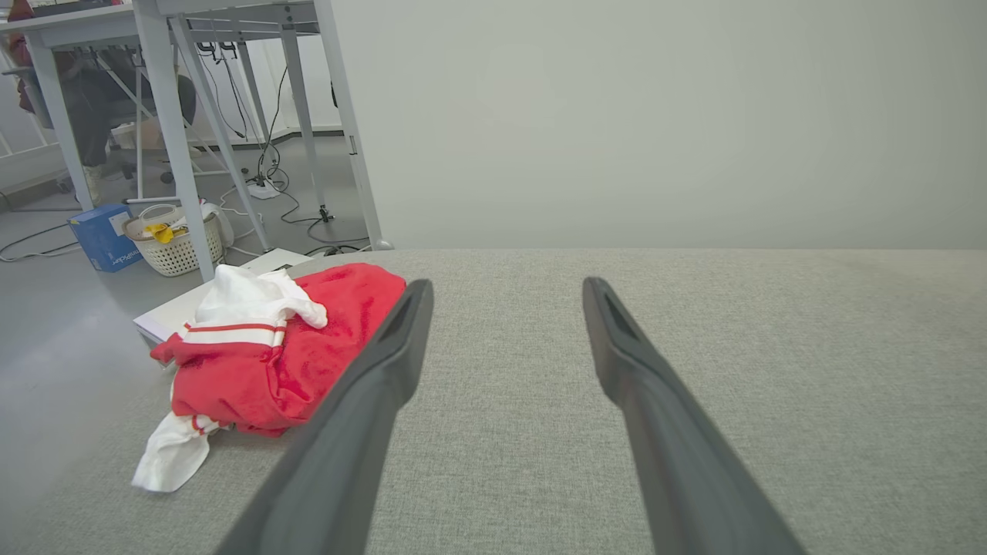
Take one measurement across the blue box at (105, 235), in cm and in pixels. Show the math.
True span ~ 19.5 cm
Endpoints: (95, 208), (119, 269)
Span in pixels = sqrt((119 - 95)**2 + (269 - 208)**2) = 66 px
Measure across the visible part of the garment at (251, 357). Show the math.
True span ~ 19.7 cm
Endpoints: (149, 489), (318, 272)
Span in pixels = sqrt((318 - 149)**2 + (489 - 272)**2) = 275 px
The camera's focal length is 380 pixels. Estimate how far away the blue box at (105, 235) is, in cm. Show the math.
Distance = focal length * true span / span in pixels = 380 * 19.5 / 66 = 112.3 cm
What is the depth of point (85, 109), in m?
1.462
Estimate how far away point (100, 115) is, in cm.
153.0
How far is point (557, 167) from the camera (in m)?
0.595
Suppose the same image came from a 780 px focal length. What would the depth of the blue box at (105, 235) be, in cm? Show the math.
Distance = focal length * true span / span in pixels = 780 * 19.5 / 66 = 230.5 cm
